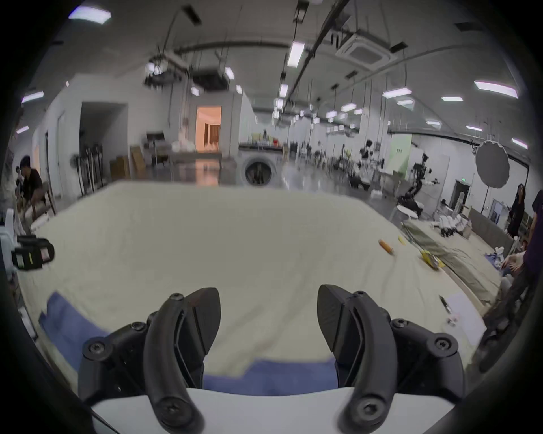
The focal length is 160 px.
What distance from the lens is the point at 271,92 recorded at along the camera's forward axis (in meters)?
6.71

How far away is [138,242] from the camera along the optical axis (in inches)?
15.43

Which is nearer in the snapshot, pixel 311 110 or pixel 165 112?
pixel 165 112

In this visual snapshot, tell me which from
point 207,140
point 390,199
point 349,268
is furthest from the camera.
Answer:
point 207,140

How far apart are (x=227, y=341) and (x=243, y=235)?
33.6 cm

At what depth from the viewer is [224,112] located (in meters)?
5.66

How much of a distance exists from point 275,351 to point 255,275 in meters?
0.19

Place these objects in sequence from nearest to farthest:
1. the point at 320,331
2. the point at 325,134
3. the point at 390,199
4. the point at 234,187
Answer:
the point at 320,331 < the point at 234,187 < the point at 390,199 < the point at 325,134

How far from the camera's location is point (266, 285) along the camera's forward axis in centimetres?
34.3

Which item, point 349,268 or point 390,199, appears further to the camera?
point 390,199

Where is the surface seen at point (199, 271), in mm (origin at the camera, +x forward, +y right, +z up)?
(352, -176, -131)

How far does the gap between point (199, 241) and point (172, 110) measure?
23.743 ft

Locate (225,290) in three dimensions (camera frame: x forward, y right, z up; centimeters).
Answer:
(31.7, -9.9, -15.8)

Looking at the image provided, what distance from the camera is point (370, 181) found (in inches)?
176.31

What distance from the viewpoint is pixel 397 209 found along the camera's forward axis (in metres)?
1.66

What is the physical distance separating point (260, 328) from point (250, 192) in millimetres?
781

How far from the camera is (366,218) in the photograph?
2.520 feet

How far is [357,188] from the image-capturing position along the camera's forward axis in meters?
4.44

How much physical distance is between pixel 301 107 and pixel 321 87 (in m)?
1.72

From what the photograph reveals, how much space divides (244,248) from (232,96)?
23.924ft

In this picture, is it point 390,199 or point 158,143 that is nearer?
point 390,199

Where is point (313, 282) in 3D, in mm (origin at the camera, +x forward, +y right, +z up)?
(360, 100, -158)

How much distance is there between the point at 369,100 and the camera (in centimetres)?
479.8
